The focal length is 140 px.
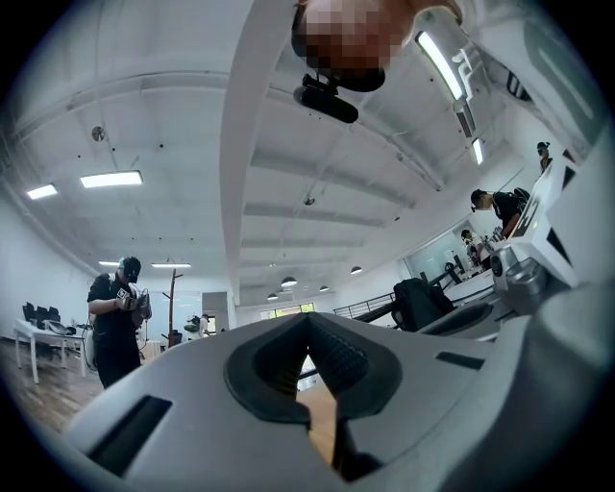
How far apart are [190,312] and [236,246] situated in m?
3.707

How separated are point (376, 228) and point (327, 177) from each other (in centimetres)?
365.1

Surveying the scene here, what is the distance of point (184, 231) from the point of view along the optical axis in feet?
10.935

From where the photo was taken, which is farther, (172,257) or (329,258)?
(329,258)

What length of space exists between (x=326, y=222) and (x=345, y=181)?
164.1cm

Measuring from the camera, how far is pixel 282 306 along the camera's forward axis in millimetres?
6230

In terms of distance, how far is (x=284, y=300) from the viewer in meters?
6.393

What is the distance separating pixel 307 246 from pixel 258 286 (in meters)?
3.092

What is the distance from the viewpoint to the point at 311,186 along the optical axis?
9.584ft

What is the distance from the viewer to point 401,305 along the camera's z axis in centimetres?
107.9

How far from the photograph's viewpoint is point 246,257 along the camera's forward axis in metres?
4.973

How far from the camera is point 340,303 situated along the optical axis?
6850mm

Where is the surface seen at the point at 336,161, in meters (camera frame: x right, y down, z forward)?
(0.602, -1.657, 2.655)

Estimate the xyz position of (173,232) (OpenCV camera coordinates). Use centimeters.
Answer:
(-372.8, -34.4, 321.6)

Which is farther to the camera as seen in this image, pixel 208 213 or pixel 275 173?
pixel 208 213

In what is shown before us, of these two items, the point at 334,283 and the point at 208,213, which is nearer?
the point at 208,213

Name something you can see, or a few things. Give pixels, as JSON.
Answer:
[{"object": "person", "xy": [116, 318]}]

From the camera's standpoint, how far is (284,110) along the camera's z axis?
5.373ft
